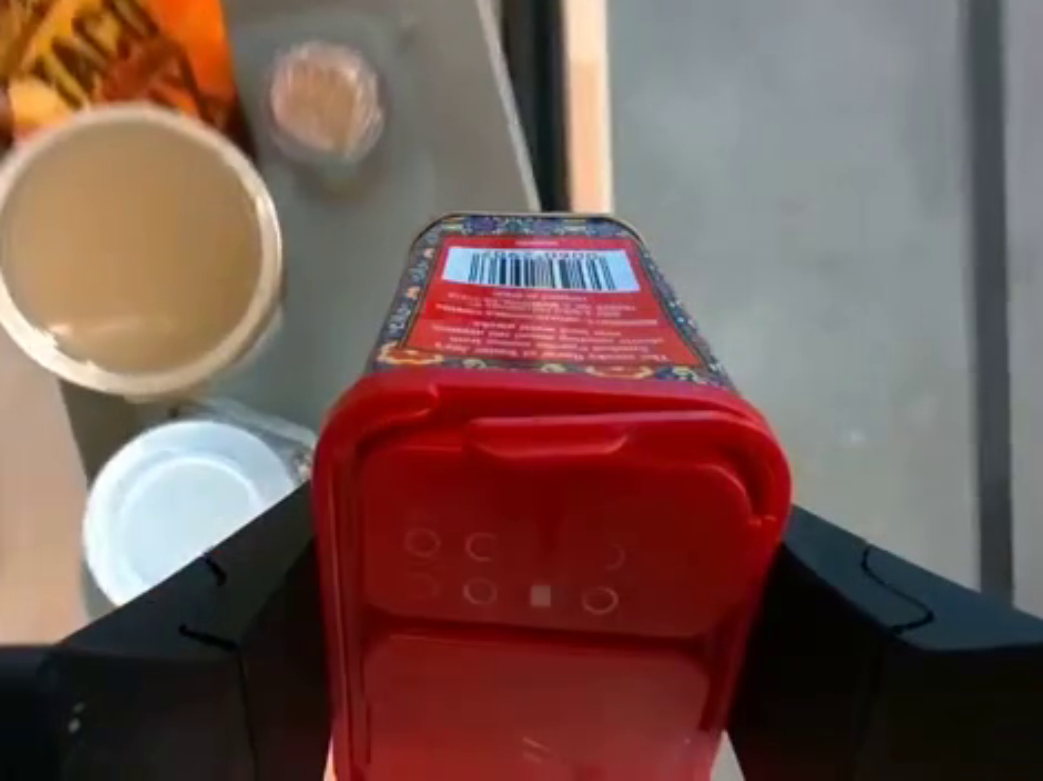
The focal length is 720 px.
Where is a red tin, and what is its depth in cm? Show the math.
Location: (553, 493)
Opposite edges: (314, 496), (788, 496)
Apparent span = 788 - 314 = 474 px
True span ≈ 4.8 cm
Distance from the camera = focal length × true span / apparent span = 720 × 4.8 / 474 = 7.3 cm
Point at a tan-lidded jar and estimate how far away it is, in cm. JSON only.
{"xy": [132, 247], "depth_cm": 14.9}
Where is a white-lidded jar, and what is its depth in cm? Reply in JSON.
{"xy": [185, 504], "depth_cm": 15.5}
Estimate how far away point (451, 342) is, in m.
0.081
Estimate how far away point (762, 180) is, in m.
1.243
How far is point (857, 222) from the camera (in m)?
1.283
